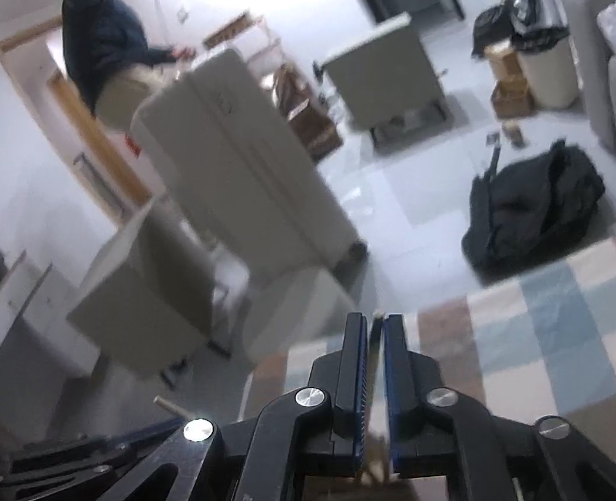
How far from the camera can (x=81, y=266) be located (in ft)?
6.33

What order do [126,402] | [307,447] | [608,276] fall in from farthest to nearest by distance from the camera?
[126,402]
[608,276]
[307,447]

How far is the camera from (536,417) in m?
0.25

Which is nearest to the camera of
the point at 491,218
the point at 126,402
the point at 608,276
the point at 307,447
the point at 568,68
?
the point at 307,447

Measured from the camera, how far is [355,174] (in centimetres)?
155.6

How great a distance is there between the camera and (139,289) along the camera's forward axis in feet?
3.09

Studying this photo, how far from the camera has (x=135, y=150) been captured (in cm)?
311.8

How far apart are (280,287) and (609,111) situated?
99.4 cm

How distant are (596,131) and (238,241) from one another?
1067 millimetres

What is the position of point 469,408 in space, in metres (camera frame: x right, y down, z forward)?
(0.035, 0.037, 0.071)

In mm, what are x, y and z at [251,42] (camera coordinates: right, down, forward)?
(-446, -1417, 2207)

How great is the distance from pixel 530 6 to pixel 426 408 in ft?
5.97

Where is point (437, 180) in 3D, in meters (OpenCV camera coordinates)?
(0.446, -0.243, 1.191)

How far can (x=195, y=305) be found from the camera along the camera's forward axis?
3.685 feet

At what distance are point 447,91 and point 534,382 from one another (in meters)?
1.77

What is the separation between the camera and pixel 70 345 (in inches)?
59.00

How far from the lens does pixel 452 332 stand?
37.3cm

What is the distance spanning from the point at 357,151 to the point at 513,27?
114.2 centimetres

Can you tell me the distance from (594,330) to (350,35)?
2.58 metres

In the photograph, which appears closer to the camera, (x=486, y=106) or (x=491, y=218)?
(x=491, y=218)

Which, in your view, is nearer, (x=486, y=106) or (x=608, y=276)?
(x=608, y=276)

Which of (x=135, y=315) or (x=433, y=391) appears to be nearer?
(x=433, y=391)

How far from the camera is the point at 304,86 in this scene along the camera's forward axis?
5.961 feet
